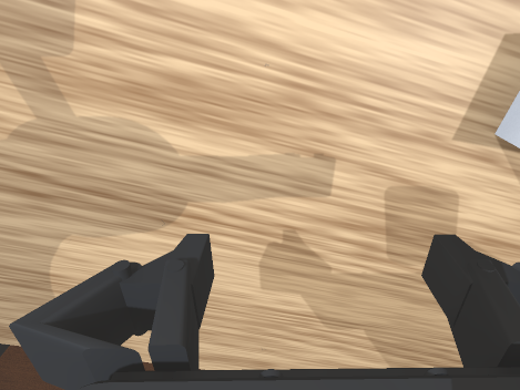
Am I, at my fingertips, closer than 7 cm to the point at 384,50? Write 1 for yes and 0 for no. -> 0
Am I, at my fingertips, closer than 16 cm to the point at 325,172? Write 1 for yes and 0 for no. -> 1
